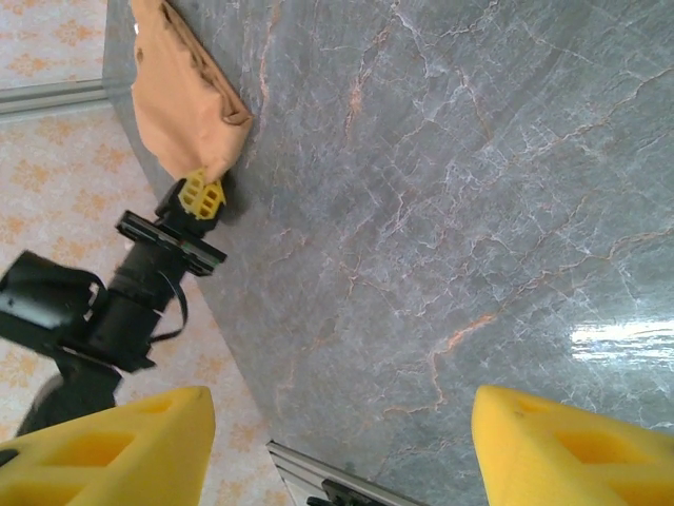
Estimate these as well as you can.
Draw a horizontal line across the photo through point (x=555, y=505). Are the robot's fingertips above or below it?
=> Above
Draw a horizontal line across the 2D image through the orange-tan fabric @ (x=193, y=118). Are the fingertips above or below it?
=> Below
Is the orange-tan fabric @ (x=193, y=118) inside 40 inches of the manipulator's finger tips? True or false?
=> True
